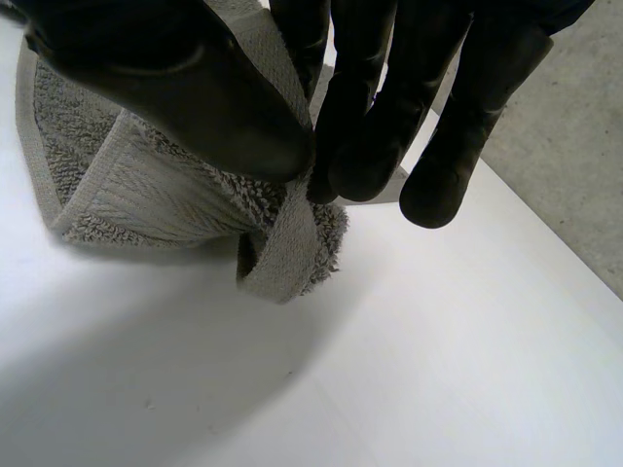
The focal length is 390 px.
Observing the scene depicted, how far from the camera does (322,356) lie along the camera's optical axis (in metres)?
0.193

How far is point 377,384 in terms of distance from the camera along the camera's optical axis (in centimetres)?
20.1

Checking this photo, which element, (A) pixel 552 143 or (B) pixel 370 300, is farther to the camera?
(A) pixel 552 143

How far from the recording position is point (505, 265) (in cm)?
39.0

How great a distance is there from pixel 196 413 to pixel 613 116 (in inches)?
24.58

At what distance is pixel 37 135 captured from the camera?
18.0 cm

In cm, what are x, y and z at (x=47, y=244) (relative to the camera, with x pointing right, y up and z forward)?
(-10.7, -0.6, 15.5)

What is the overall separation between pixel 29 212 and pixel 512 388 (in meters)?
0.301

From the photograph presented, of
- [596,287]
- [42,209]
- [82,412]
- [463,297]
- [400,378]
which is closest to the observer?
[82,412]

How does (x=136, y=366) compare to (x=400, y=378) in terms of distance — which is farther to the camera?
(x=400, y=378)

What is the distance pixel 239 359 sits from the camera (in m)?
0.168

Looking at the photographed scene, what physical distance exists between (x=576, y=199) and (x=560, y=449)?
0.430m

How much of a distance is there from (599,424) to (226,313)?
0.310m

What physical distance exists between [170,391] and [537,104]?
0.618 metres

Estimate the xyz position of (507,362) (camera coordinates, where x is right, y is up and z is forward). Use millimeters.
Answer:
(146, -97, 279)

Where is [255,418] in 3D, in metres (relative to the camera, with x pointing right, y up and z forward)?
(-0.021, -0.077, 0.155)

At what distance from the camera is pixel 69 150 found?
18.1 cm

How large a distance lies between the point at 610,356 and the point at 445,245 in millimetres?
230

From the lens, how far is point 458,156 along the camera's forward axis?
0.109m

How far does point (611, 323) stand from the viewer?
1.510 ft

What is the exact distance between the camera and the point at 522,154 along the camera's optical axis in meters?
0.586

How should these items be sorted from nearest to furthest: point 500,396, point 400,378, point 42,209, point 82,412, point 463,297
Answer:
point 82,412
point 42,209
point 400,378
point 500,396
point 463,297
